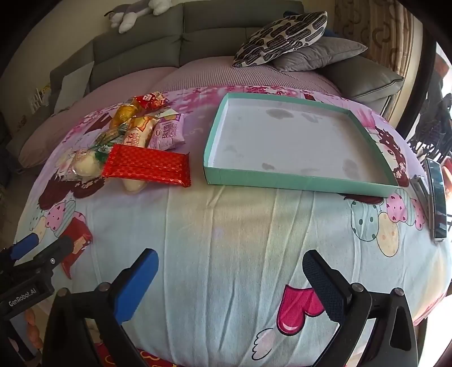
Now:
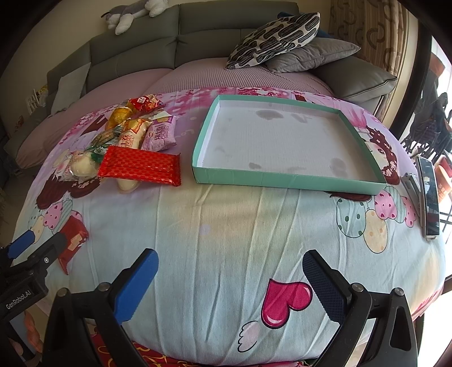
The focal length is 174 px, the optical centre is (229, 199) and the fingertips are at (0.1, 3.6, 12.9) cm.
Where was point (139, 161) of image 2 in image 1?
[146, 160]
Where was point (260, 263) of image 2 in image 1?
[276, 269]
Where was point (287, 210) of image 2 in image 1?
[303, 213]
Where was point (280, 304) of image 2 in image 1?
[295, 311]
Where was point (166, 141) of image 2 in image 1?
[174, 139]
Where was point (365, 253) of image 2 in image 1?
[378, 256]
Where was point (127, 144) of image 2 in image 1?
[133, 142]
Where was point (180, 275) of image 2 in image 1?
[192, 282]
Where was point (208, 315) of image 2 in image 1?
[221, 323]
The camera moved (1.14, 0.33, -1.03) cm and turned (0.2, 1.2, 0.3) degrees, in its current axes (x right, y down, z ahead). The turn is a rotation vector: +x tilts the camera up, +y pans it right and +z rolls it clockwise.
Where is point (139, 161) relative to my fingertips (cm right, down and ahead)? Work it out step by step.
Match in image 1: (146, 160)
Lens distortion: too large to triangulate
Depth by eye ≈ 22.0 cm
Right of the camera ≈ -12.8 cm
Down from the camera ≈ -5.4 cm
Offset = (right, down, depth) − fingertips = (-12.8, -5.4, 22.0) − (0.1, 3.6, 12.9) = (-12.9, -9.0, 9.1) cm
Is that point where the fingertips would close? no
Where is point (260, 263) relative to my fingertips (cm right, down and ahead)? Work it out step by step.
Match in image 1: (276, 269)
Lens distortion: too large to triangulate
Depth by eye ≈ 17.0 cm
Right of the camera ≈ 3.3 cm
Down from the camera ≈ 6.7 cm
Offset = (right, down, depth) − fingertips = (3.3, 6.7, 17.0) − (0.1, 3.6, 12.9) = (3.2, 3.1, 4.1) cm
Is that point where the fingertips would close? no
